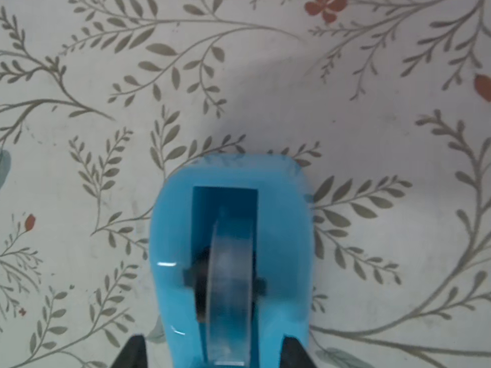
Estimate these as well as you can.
<question>Lining up with the blue tape dispenser seen at (231, 228) — what's the left/right and up/down move for the gripper? [cm]</question>
<answer>0.5 centimeters right, 2.3 centimeters up</answer>
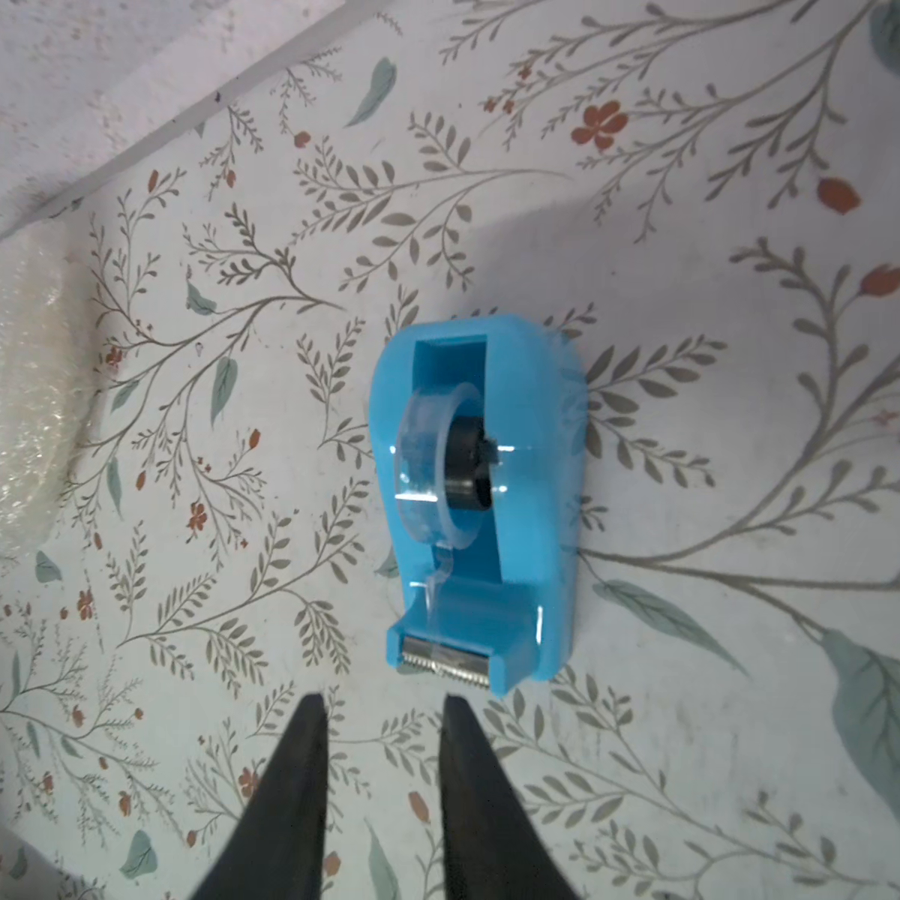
<question>Lining up with the blue tape dispenser seen at (481, 398) — what's the left/right and up/down move for the gripper? [cm]</question>
<answer>2.6 centimeters right, 3.6 centimeters up</answer>
